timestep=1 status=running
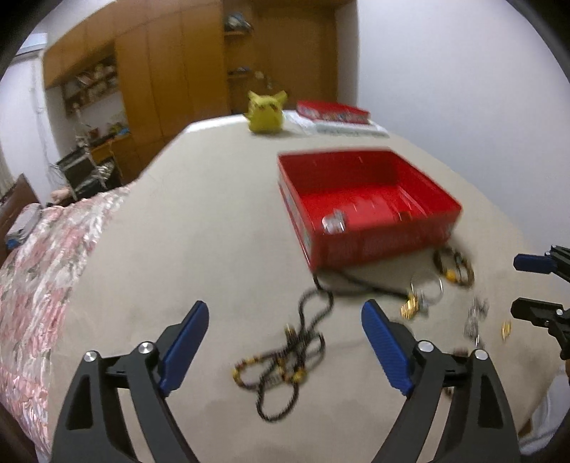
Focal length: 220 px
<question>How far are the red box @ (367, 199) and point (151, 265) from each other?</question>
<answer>37.6 centimeters</answer>
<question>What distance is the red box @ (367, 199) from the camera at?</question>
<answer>37.6 centimeters</answer>
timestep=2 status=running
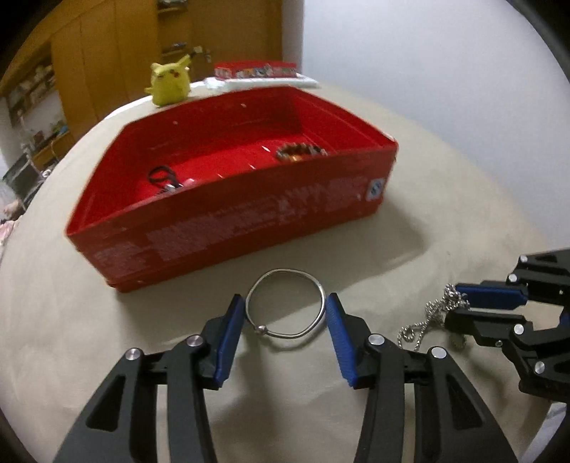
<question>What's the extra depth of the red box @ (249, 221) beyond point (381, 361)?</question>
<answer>7.2 centimeters</answer>
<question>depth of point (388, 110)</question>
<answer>46.0 centimeters</answer>
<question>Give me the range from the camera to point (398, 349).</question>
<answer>6.8 centimeters</answer>
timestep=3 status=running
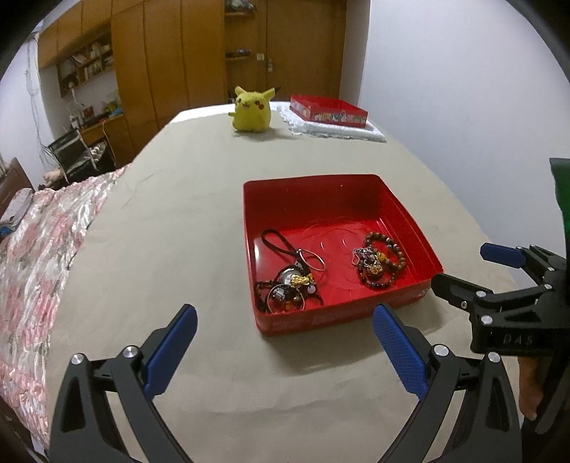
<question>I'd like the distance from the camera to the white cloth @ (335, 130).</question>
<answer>64.7 centimeters</answer>
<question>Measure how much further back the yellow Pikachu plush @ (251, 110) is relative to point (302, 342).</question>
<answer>33.5 centimeters</answer>
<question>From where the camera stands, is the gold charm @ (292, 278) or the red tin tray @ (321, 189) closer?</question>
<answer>the gold charm</answer>
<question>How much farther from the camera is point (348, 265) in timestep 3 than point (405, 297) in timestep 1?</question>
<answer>9.8 centimeters</answer>
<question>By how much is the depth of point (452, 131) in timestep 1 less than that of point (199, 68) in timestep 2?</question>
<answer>86.0 centimeters</answer>
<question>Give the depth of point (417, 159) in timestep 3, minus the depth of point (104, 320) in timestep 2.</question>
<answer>50.7 centimeters</answer>
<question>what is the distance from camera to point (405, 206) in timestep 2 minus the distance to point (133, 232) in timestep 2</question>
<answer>9.1 centimeters</answer>
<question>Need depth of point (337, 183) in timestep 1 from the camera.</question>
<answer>41.7 centimeters</answer>
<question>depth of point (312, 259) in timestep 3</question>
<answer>32.6 centimeters</answer>
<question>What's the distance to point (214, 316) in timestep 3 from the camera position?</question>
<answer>25.9 centimeters</answer>
